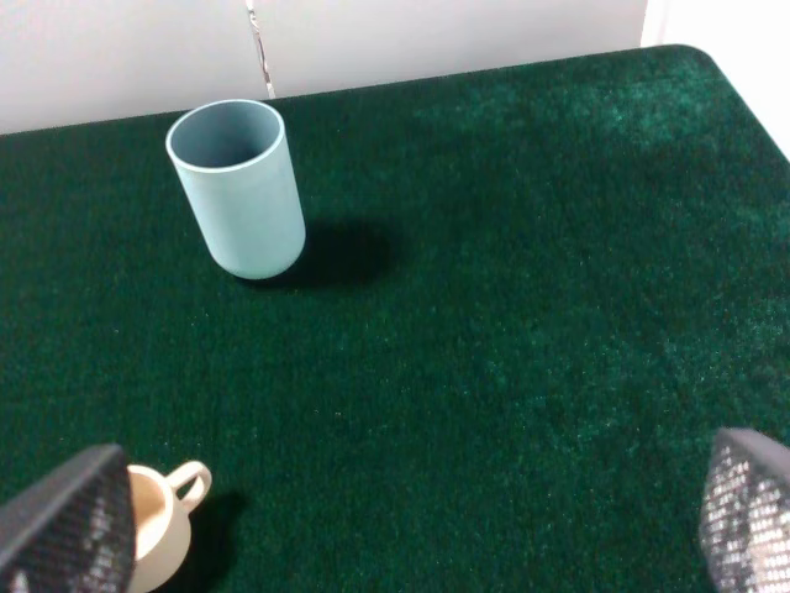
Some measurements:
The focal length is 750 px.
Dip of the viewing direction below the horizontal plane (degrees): 49°
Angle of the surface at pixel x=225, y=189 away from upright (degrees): 3°
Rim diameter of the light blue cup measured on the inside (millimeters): 67 millimetres
